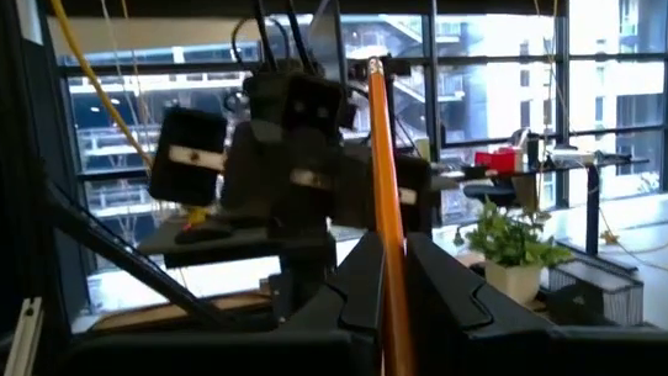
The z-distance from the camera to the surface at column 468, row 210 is 3.82 m.
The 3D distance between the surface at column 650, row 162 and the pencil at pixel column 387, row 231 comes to 5.48 m.
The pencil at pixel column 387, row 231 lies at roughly 0.10 m from the camera.
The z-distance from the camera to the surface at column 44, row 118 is 2.62 m.
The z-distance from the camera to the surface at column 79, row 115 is 3.21 m.
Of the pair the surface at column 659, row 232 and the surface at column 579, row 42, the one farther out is the surface at column 579, row 42.
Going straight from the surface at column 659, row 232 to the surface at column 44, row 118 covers 4.80 m.
